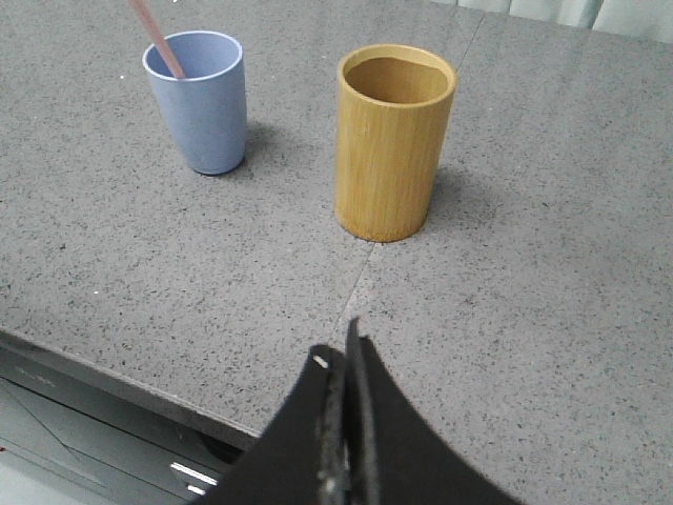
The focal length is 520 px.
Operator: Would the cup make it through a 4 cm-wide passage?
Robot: No
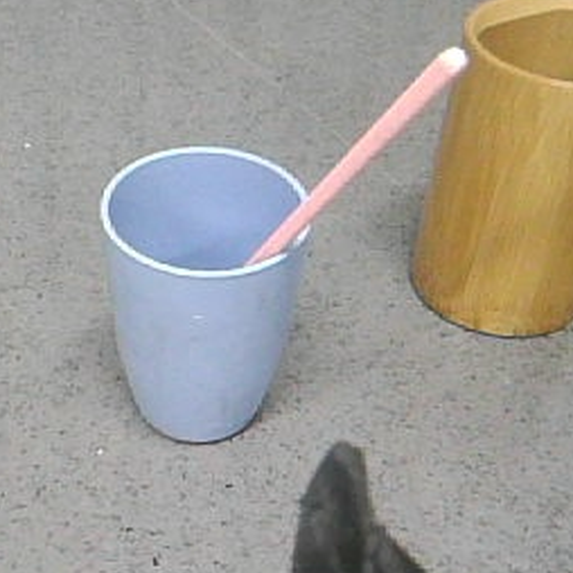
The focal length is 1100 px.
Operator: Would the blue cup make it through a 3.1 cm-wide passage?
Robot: No
